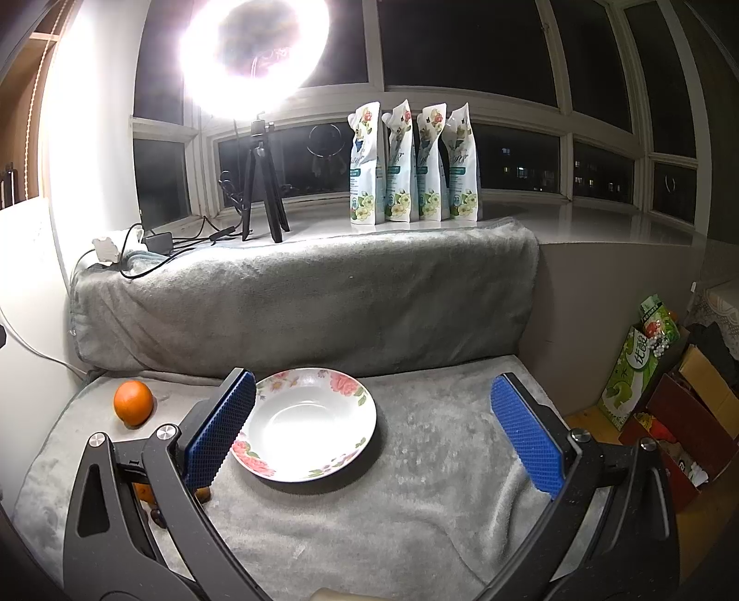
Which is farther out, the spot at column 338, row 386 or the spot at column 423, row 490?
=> the spot at column 338, row 386
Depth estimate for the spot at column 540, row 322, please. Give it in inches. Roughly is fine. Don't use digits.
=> sixteen inches
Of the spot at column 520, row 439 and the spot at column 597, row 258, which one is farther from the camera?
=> the spot at column 597, row 258
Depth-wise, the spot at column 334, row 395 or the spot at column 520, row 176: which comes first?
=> the spot at column 334, row 395
